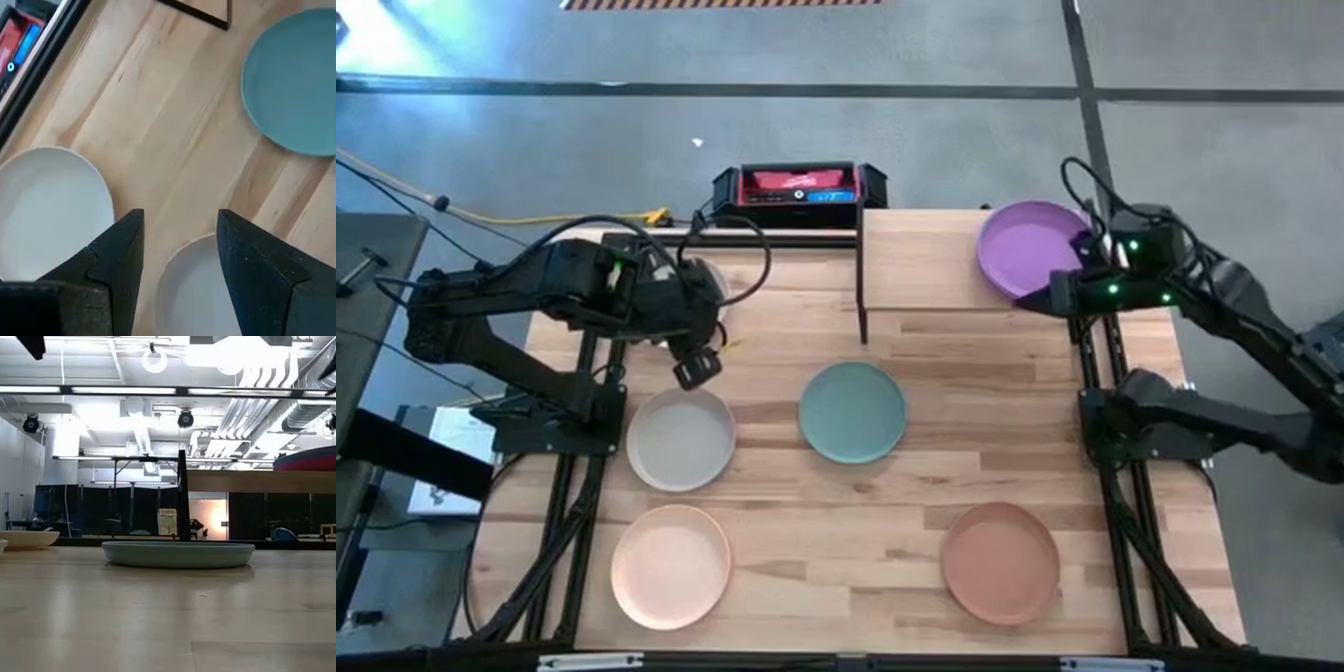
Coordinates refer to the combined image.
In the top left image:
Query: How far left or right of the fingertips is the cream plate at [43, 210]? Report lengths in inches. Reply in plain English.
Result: Lining my fingers up with the cream plate at [43, 210] takes a sideways move of 6.9 in to the left.
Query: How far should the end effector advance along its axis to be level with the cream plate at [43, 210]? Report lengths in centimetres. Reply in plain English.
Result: In the pointing direction, the distance still to close between the jaws and the cream plate at [43, 210] is 29.0 cm.
